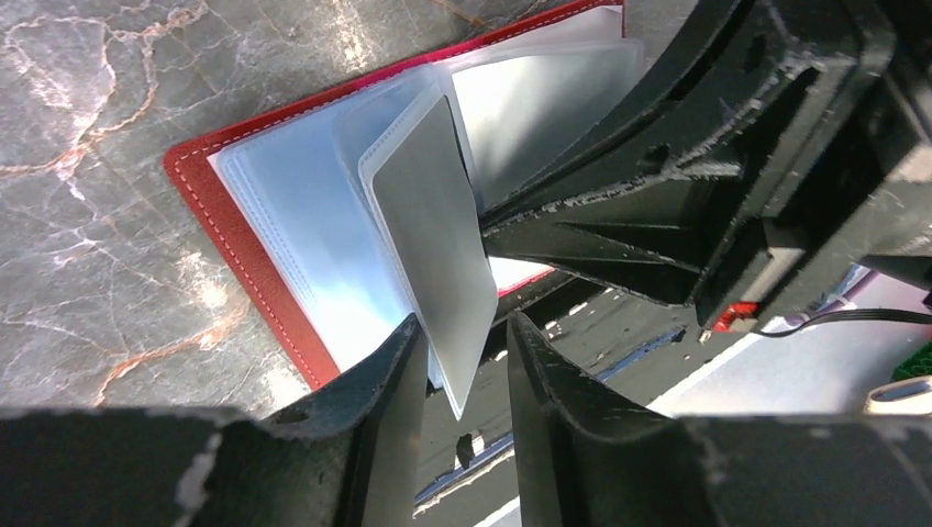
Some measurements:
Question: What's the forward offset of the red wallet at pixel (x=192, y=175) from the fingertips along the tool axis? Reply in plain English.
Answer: The forward offset of the red wallet at pixel (x=192, y=175) from the gripper's fingertips along the gripper's pointing direction is 0.026 m.

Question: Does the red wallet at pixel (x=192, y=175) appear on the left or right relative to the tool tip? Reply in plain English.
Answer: The side of the gripper that the red wallet at pixel (x=192, y=175) is on is the left.

